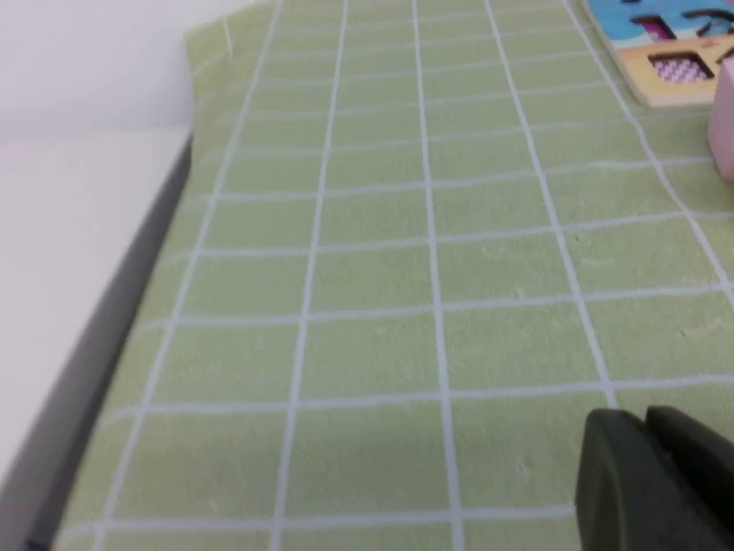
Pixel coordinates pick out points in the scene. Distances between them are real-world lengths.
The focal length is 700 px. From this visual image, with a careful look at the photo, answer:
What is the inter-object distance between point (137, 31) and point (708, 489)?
0.585 metres

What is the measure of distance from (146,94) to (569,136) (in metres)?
0.406

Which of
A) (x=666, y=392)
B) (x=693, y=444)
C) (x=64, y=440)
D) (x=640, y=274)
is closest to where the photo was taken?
(x=693, y=444)

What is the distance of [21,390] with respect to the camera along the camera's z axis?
299 millimetres

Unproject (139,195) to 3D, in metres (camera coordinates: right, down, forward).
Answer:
(-0.137, -0.051, 0.416)

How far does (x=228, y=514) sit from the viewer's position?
207mm

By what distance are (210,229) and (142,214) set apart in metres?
0.102

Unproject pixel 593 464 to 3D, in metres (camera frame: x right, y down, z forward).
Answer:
(0.034, 0.028, 0.108)

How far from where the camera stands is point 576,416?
8.53 inches

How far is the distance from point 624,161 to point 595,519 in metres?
0.241

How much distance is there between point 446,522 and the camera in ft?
0.647

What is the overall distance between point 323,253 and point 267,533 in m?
0.126

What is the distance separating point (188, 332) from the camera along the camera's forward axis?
266mm

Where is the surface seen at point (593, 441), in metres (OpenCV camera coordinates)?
(0.035, 0.025, 0.109)

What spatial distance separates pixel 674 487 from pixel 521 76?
1.105 feet

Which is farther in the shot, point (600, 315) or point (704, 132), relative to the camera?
point (704, 132)

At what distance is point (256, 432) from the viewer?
0.229m

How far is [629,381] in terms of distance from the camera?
0.224 meters

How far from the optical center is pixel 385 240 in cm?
29.5

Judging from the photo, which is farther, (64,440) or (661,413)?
(64,440)

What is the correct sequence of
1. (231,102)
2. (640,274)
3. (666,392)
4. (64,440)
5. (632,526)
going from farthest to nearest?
(231,102) → (64,440) → (640,274) → (666,392) → (632,526)

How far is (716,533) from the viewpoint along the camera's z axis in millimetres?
75

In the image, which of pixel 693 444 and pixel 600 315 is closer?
pixel 693 444
